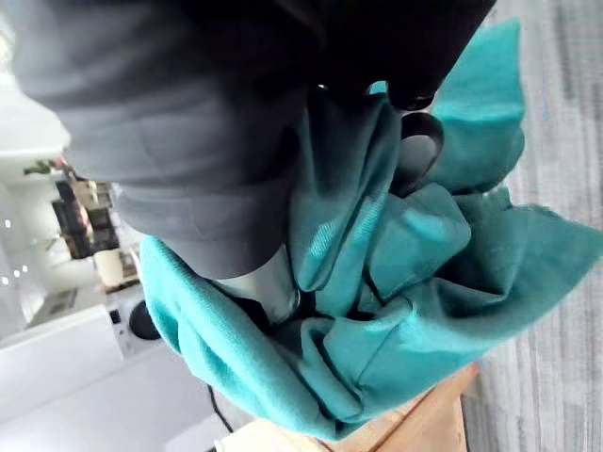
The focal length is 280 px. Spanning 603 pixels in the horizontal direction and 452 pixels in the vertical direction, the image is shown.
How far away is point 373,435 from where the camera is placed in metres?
0.637

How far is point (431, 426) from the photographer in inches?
28.05

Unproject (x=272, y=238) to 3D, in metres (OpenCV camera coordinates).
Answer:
(-0.005, 0.000, 0.070)

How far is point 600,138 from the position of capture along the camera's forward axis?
442 mm

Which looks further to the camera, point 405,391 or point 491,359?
point 491,359

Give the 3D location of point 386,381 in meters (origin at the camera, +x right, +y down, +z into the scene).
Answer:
(0.029, 0.045, 0.089)

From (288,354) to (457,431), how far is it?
3.197ft

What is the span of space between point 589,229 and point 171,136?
12.3 centimetres

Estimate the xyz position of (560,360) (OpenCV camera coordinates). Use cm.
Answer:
(54.7, 25.3, 57.6)

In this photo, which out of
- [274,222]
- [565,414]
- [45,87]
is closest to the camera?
[45,87]

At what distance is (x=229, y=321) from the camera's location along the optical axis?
72 mm

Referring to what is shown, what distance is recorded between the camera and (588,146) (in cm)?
45.5

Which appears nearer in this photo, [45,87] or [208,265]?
[45,87]

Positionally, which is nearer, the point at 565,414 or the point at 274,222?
the point at 274,222

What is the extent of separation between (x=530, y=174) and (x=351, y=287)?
2.067ft

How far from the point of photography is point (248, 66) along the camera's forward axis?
50 millimetres

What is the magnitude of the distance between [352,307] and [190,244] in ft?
0.169

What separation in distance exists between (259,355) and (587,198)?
25.65 inches

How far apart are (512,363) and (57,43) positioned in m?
0.886

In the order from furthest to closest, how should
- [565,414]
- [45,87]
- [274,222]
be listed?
[565,414]
[274,222]
[45,87]

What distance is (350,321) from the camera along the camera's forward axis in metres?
0.086

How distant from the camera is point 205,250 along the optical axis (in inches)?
2.59

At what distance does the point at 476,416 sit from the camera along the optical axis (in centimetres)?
76.8
